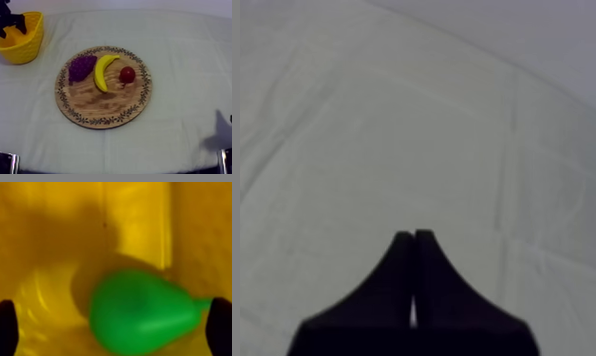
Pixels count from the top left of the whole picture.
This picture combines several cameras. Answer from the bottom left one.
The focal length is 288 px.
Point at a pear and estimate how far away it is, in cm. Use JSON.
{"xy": [138, 311], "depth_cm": 19.1}
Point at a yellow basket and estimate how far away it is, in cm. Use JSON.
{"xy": [230, 227], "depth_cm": 18.6}
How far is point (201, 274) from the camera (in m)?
0.220
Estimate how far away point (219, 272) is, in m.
0.201
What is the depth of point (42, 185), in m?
0.221
